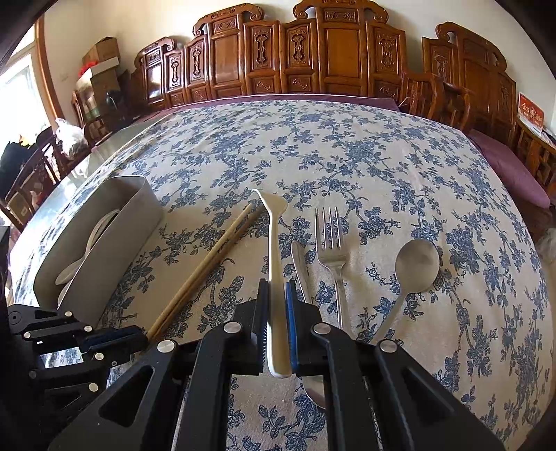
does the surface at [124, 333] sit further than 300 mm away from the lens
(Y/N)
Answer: N
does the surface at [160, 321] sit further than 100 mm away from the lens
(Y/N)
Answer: Y
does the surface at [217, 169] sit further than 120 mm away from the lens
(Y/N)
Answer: Y
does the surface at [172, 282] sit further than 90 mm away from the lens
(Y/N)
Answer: Y
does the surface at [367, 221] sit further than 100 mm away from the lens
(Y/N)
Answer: Y
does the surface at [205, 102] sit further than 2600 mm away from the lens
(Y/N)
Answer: N
